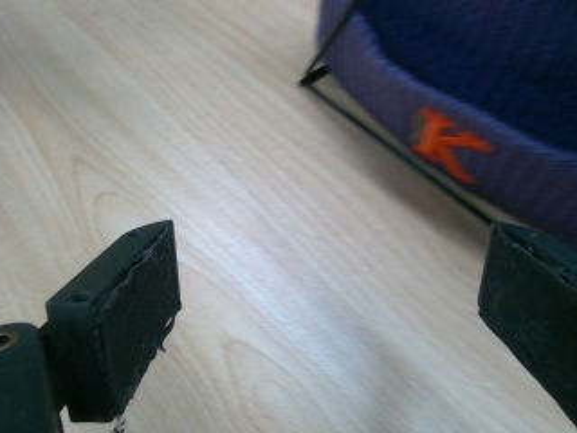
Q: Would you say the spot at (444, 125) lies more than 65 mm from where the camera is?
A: Yes
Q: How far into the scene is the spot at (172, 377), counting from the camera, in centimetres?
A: Its depth is about 14.8 cm.
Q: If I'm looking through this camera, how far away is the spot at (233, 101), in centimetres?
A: 22.5 cm or so.
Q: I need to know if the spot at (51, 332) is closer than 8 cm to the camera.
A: Yes
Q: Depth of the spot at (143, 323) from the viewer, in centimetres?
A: It's about 7.7 cm away.
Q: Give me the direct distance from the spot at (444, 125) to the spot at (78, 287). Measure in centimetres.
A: Straight line: 14.1 cm.
